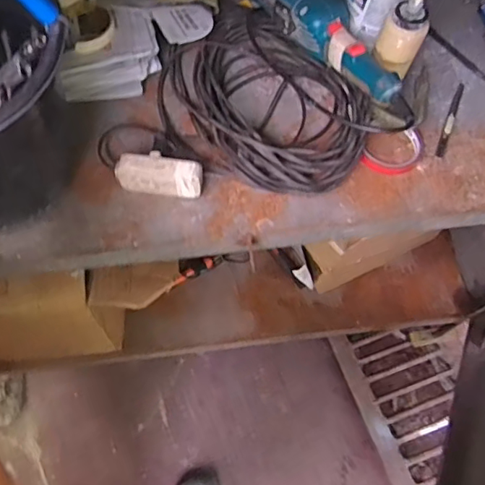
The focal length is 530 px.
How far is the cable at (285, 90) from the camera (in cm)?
74.0
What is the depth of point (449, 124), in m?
0.751
